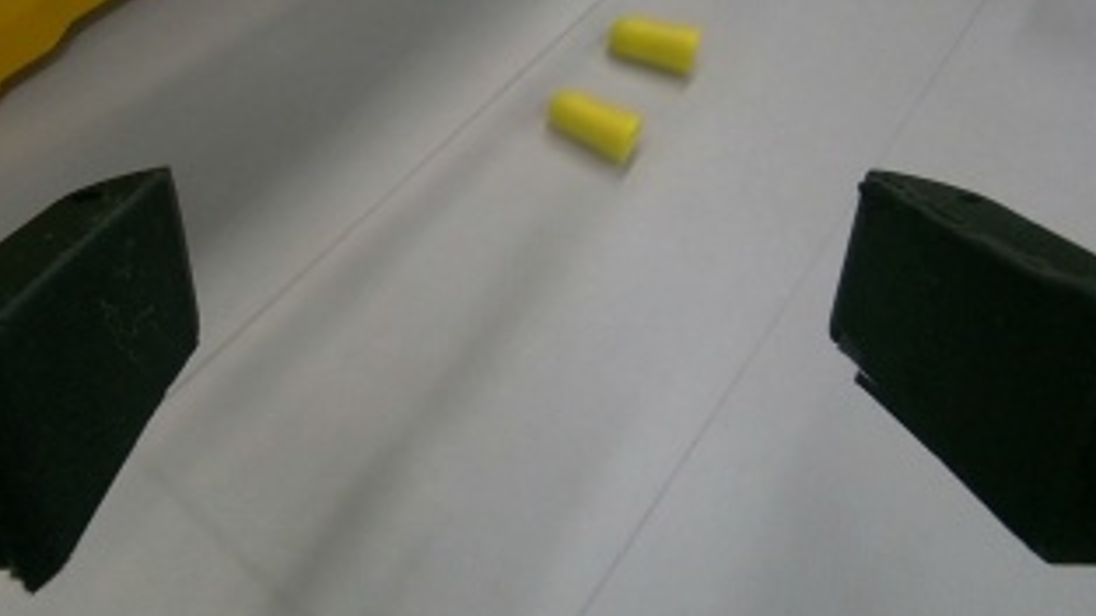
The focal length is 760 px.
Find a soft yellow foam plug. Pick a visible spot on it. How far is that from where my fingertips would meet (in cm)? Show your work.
Where the fingertips would meet: at (496, 240), depth: about 10.8 cm
Soft yellow foam plug: at (604, 124), depth: about 19.4 cm
Forward = object depth - fingertip depth = 19.4 - 10.8 = 8.6 cm
Right of the fingertips: about 3.1 cm
Down from the fingertips: about -3.4 cm
Total distance = sqrt(forward^2 + right^2 + down^2) = sqrt(8.6^2 + 3.1^2 + (-3.4)^2) = 9.8 cm
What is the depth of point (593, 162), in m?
0.200
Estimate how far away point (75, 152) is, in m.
0.191
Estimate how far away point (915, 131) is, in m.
0.212
